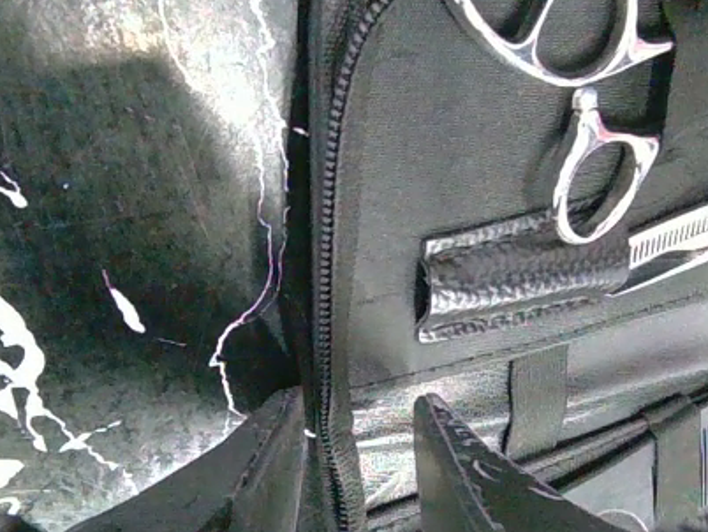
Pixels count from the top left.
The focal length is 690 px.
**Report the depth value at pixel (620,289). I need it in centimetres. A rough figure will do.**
17 centimetres

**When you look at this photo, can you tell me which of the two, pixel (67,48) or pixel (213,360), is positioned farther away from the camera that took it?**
Pixel (213,360)

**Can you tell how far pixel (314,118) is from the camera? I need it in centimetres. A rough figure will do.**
13 centimetres

